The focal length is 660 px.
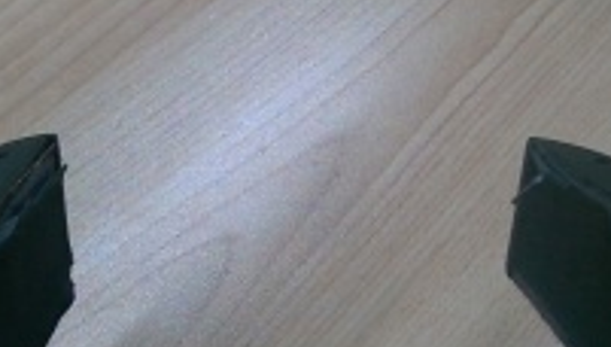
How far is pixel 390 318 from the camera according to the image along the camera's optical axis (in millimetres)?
155

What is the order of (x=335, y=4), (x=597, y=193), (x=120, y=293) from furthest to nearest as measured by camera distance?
(x=335, y=4) → (x=120, y=293) → (x=597, y=193)

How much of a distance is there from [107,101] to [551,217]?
11.1 centimetres

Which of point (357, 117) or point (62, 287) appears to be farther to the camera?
point (357, 117)

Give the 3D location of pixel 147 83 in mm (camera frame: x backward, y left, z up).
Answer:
(-170, 41, 23)

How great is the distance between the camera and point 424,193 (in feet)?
0.559

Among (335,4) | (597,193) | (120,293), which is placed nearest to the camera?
(597,193)

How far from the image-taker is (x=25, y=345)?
85mm

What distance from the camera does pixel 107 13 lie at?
0.580ft

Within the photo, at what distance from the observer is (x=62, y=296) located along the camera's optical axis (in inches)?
3.90

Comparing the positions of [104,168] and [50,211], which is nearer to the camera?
[50,211]

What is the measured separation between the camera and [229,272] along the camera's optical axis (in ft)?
0.500

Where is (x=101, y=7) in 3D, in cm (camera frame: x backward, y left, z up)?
(-17.7, 5.6, 4.5)

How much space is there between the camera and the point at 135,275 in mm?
148

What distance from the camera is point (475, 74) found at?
0.189m

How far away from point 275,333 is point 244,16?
8.8 cm

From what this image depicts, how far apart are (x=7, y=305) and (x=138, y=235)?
0.073 m

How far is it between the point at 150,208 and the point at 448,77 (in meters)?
0.090

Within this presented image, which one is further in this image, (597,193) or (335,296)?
(335,296)

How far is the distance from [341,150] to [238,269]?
42 mm

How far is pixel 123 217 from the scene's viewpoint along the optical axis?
15.3cm

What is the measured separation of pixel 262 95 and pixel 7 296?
4.13 inches

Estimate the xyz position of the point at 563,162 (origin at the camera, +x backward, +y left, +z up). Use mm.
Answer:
(-100, -37, 1)
